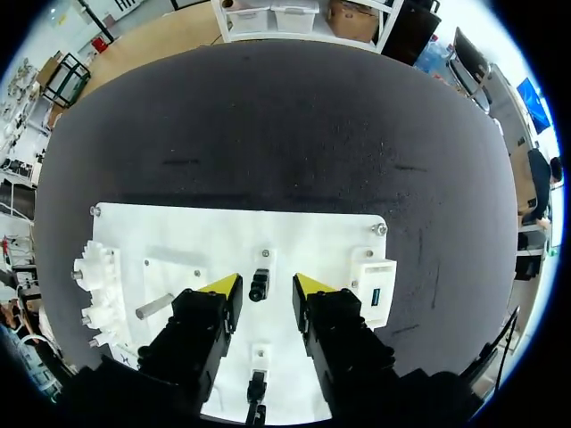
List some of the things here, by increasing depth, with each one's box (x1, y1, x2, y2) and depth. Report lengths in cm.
1. gray metal rod: [136, 293, 174, 320]; 8.9 cm
2. white plastic board: [93, 203, 395, 424]; 13.4 cm

